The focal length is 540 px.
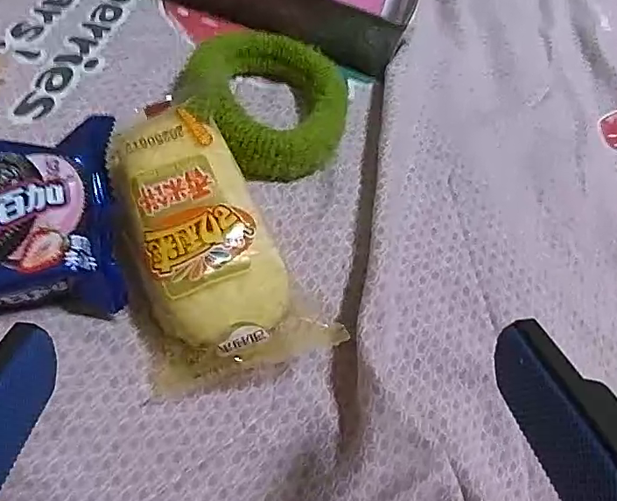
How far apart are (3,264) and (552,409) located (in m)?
0.145

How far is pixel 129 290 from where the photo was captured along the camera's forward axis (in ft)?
0.546

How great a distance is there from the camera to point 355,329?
184mm

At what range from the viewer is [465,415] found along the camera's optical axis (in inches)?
6.87

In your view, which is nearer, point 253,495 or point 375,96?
point 253,495

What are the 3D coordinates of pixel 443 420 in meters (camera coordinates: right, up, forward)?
(0.045, -0.057, 0.169)

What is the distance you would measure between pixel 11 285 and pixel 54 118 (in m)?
0.086

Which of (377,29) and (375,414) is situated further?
(377,29)

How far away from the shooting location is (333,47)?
260mm

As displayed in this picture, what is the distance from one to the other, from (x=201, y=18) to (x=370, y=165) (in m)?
0.122

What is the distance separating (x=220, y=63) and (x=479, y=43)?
172 mm

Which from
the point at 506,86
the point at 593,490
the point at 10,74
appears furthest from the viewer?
the point at 506,86

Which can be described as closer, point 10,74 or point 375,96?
point 10,74

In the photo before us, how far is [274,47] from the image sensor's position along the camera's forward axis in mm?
233

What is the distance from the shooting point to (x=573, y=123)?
27.7 cm

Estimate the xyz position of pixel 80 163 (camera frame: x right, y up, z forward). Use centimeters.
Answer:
(-7.3, 2.6, 16.0)

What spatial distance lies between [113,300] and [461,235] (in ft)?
0.445

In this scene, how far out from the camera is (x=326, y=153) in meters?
0.208

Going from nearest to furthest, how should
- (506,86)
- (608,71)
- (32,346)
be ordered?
(32,346), (506,86), (608,71)

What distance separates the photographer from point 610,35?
0.351 m

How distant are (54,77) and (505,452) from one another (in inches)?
9.30

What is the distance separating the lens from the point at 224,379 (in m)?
0.165

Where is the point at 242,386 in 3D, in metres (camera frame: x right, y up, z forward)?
(-0.020, -0.044, 0.166)
